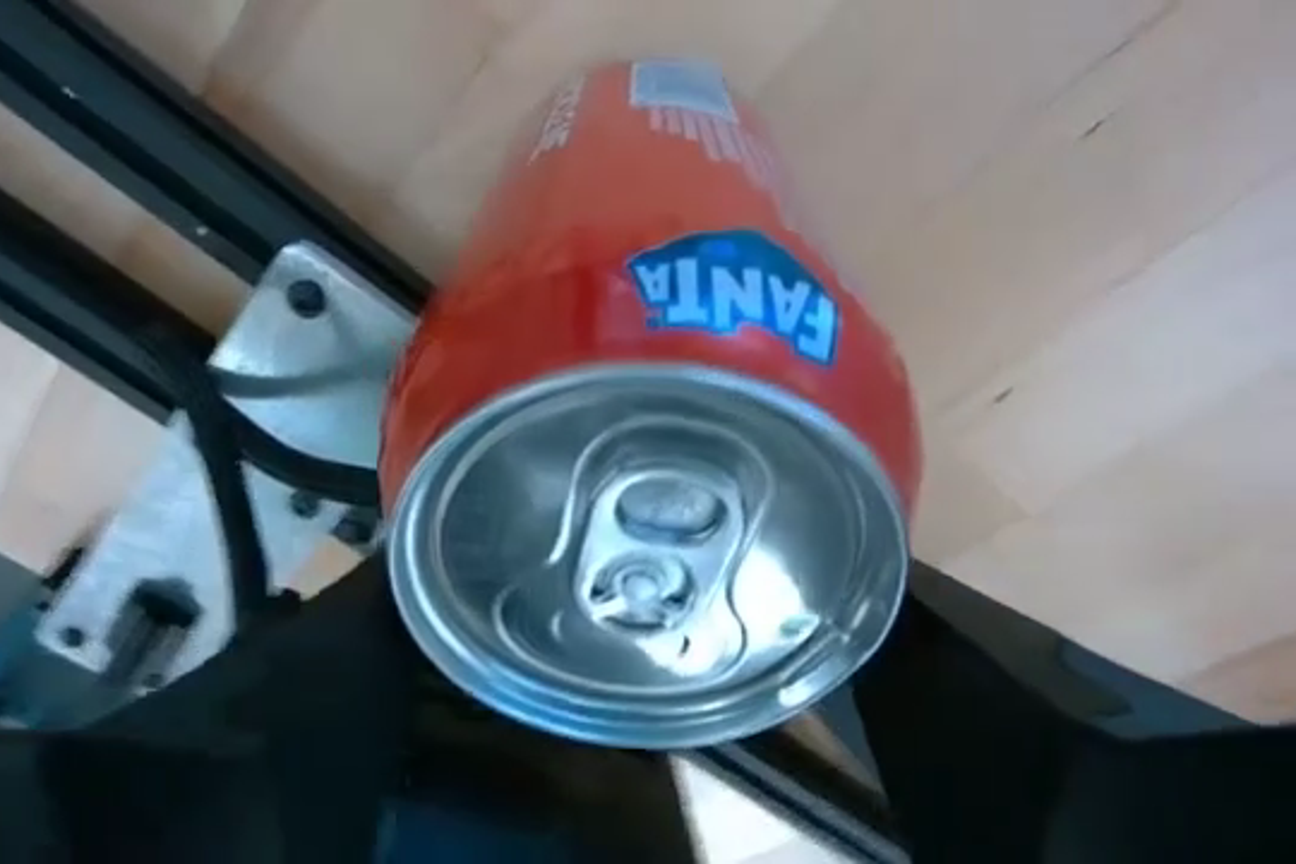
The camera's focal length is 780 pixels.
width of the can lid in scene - 4.7 centimeters.
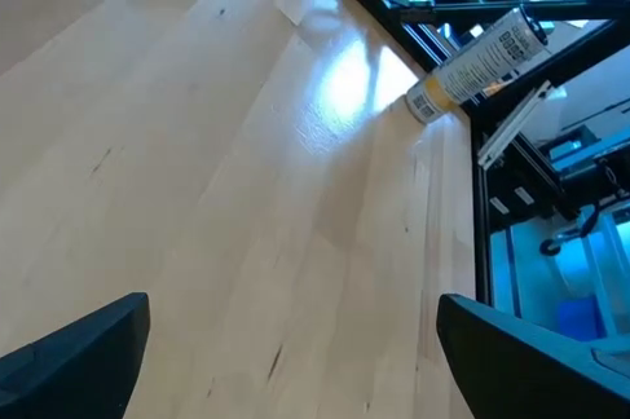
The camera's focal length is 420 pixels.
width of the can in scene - 5.5 centimeters.
